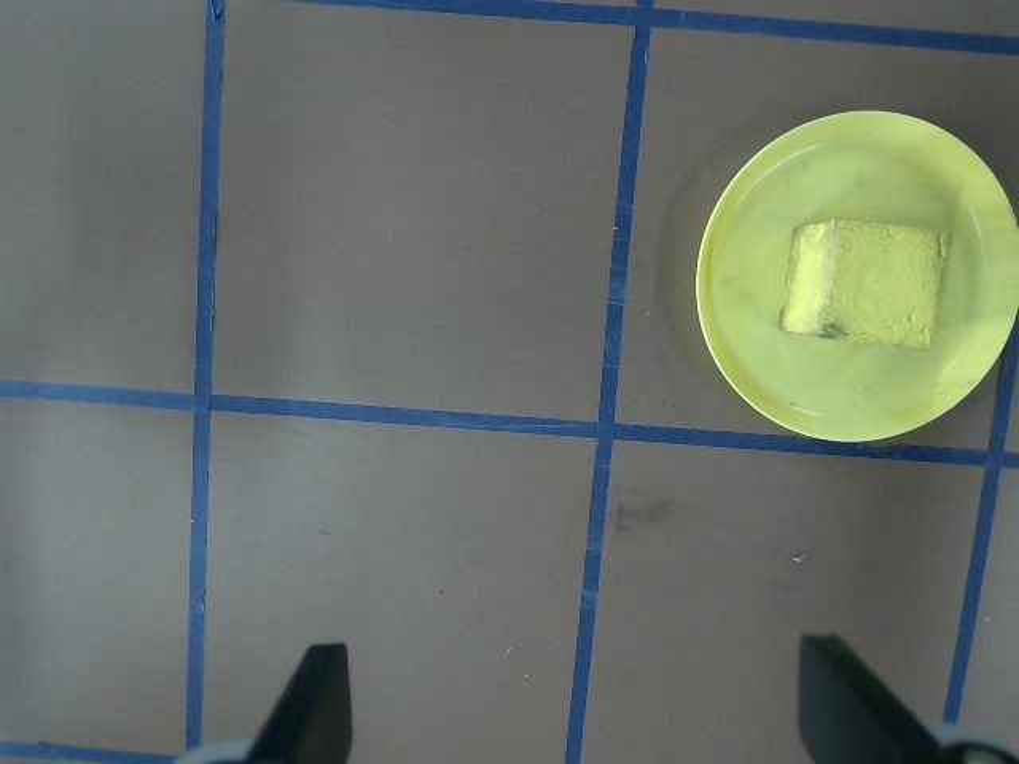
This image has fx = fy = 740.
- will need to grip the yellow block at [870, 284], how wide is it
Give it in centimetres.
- 8.0 cm
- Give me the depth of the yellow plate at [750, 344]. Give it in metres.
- 0.433 m
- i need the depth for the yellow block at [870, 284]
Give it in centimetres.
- 37.1 cm
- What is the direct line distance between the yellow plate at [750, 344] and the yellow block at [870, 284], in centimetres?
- 7.9 cm
